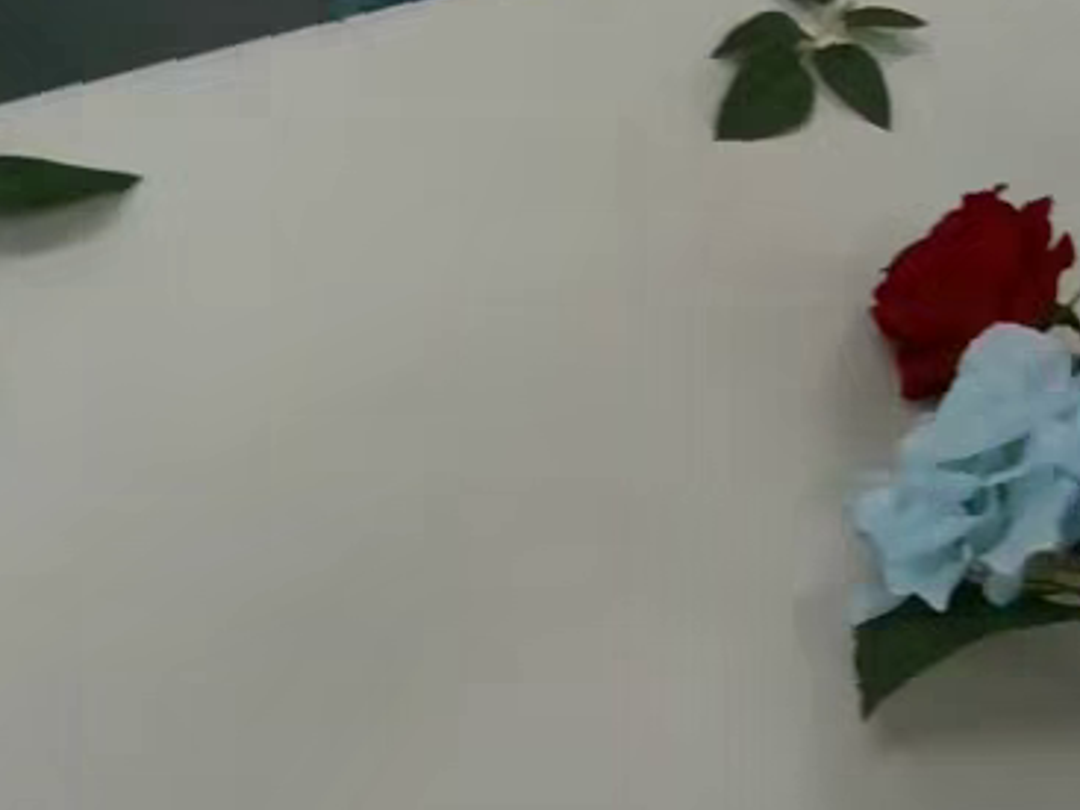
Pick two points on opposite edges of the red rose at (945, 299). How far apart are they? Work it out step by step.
Real size ≈ 8.0 cm
Opposite edges: (887, 337), (1052, 229)
Size in pixels = √((1052 − 887)² + (337 − 229)²) = 197 px
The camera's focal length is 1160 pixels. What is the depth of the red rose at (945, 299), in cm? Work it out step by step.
Depth = focal length × real size ÷ size in pixels = 1160 × 8.0 ÷ 197 = 47.1 cm
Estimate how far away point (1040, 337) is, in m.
0.413
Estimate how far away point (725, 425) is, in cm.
46.4
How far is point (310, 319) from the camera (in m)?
0.450
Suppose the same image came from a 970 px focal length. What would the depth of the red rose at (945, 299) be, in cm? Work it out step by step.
Depth = focal length × real size ÷ size in pixels = 970 × 8.0 ÷ 197 = 39.4 cm
